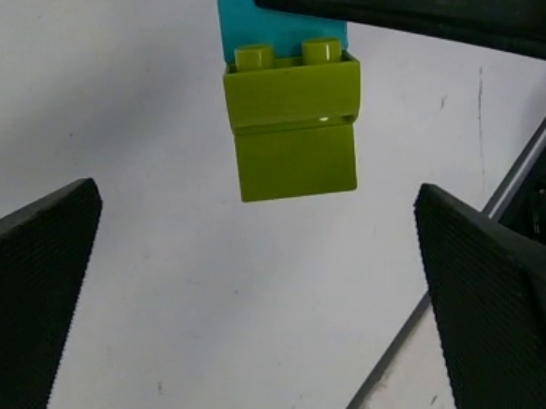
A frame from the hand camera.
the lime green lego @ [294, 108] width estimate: 3 cm
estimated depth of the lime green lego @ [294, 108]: 14 cm
